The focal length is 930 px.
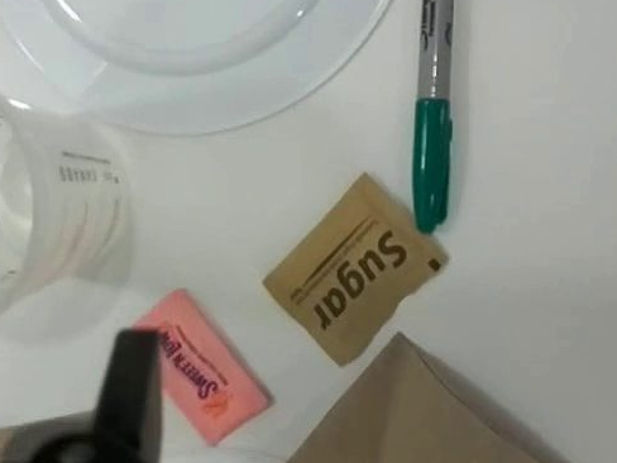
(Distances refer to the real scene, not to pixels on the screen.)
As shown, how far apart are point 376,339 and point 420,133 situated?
3.34 inches

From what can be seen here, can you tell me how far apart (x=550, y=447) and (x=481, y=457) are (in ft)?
0.088

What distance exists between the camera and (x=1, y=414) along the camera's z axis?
407 mm

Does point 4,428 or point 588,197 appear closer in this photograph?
point 588,197

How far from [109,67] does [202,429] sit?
158 millimetres

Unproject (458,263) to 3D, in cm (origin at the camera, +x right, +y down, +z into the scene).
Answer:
(5.8, 1.3, 36.9)

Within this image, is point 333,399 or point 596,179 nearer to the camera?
point 596,179

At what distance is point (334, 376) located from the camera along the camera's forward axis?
382 millimetres

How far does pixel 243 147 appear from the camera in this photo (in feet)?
1.251

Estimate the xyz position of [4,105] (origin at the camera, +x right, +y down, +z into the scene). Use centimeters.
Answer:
(-9.9, -4.1, 29.7)

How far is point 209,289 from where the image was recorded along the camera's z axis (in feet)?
1.273

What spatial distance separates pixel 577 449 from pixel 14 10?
29.2 cm

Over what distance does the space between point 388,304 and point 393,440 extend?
0.182 feet

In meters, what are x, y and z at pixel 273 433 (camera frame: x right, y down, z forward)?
(-0.015, 0.085, 0.388)

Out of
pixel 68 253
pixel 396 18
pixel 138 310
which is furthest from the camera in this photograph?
pixel 138 310

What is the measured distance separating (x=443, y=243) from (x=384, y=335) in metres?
0.044

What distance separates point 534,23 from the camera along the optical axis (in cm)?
35.8

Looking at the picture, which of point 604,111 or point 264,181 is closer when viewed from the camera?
point 604,111

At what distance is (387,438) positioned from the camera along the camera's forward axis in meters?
0.377

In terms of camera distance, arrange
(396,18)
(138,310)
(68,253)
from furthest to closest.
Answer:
(138,310) → (396,18) → (68,253)

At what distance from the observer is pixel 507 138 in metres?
0.363

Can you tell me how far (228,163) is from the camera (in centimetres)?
38.3

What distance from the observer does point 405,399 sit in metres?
0.375
